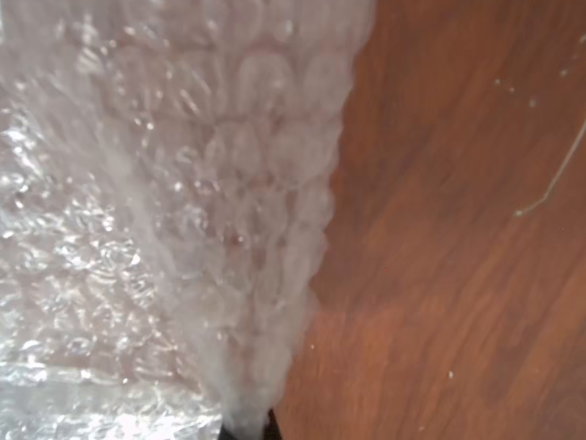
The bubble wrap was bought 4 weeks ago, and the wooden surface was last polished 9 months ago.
The spot at (496, 235): more than 28 cm from the lens or not?
Answer: Nope.
Find the distance between the spot at (347, 128) and the camera. [cm]
Answer: About 8.9 cm.
How far back from the lens is the bubble wrap seen at (34, 179)? [cm]
Answer: 7.2 cm or so.
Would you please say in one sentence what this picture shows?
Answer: A slightly blurry close-up shows clear bubble wrap, with a small dark tip at its lower end, over a reddish-brown wood-grain surface with a few pale scratches and specks.
how far away is the spot at (66, 202) from the camera in this shot
[cm]
Answer: 7.6 cm from the camera.
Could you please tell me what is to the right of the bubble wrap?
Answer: A reddish-brown wood-grain surface.
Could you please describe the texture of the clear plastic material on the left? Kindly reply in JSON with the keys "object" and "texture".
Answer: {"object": "clear plastic material", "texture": "covered in raised, rounded bubbles"}
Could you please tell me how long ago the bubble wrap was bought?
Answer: 4 weeks ago.
